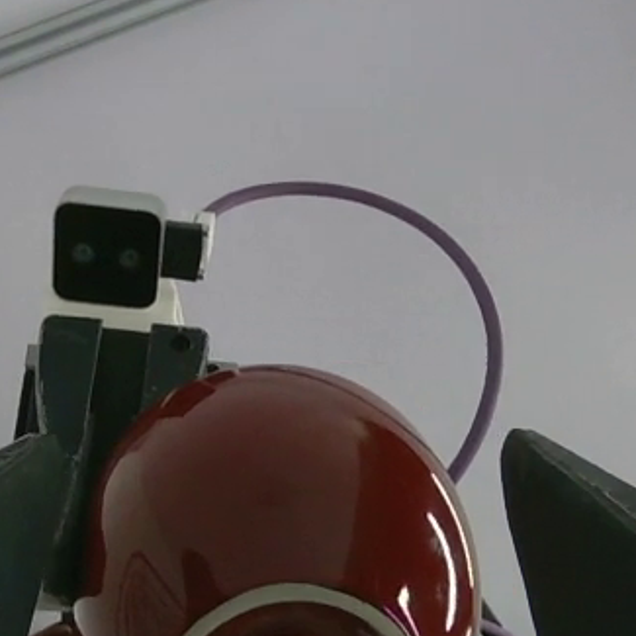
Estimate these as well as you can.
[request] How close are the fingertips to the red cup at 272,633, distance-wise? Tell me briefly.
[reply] I'd put it at 3.8 cm.
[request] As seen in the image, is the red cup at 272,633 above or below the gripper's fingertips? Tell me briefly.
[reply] In the image, the red cup at 272,633 is below the gripper's fingertips.
